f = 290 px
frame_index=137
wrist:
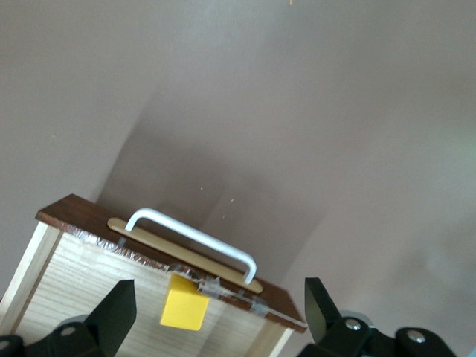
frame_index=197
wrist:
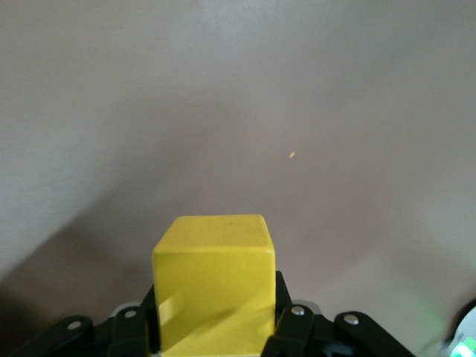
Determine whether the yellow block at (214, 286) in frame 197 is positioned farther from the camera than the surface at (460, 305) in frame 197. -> Nope
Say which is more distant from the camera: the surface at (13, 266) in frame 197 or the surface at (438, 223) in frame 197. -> surface at (438, 223) in frame 197
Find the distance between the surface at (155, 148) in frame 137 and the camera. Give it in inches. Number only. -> 18
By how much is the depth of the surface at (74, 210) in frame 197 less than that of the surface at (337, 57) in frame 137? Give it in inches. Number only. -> 4
